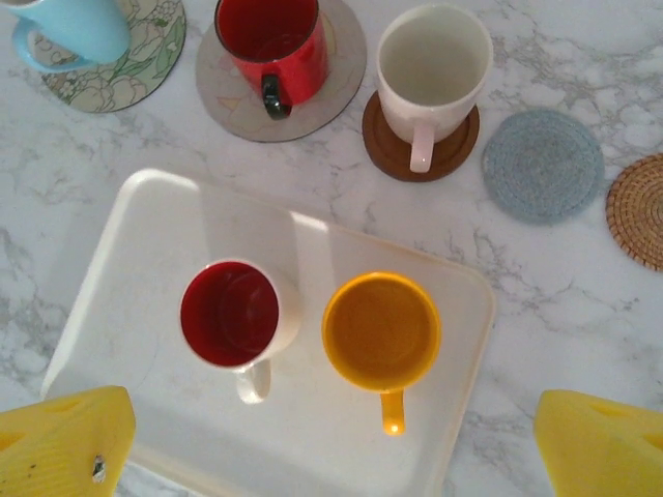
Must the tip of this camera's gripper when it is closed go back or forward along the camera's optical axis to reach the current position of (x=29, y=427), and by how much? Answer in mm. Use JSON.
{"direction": "back", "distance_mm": 22}

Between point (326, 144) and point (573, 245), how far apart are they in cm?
24.6

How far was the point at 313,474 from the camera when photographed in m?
0.359

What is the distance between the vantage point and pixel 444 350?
35.9 cm

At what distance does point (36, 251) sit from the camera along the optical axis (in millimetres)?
429

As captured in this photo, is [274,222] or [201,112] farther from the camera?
[201,112]

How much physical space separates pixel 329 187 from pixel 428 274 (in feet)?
0.410

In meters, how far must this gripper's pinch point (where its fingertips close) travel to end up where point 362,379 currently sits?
0.201

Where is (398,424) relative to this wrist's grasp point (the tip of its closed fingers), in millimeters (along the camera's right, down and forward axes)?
(45, 82, 185)

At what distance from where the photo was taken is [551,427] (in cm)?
8.8

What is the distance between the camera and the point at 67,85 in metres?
0.450

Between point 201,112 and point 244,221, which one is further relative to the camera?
point 201,112

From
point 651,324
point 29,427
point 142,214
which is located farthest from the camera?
point 142,214

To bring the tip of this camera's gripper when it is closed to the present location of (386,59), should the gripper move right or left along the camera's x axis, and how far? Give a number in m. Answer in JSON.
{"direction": "right", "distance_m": 0.041}

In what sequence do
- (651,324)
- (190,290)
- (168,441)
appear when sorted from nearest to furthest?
(190,290) < (651,324) < (168,441)

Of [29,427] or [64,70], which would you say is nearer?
[29,427]

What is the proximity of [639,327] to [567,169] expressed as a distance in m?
0.149

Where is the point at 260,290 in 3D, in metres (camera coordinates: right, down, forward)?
(-0.066, 0.036, 0.382)

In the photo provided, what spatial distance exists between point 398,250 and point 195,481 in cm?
28.3

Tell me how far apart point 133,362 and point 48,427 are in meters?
0.363

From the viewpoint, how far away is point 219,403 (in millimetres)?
379

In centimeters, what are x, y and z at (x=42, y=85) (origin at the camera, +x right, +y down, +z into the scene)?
(-32.6, -18.9, 45.7)

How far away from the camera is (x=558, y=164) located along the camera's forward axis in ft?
1.201

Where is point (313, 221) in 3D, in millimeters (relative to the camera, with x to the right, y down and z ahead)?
(-17, -29, 390)

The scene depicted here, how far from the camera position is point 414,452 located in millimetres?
351

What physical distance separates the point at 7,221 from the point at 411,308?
1.435 ft

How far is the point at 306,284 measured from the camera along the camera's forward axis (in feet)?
1.259
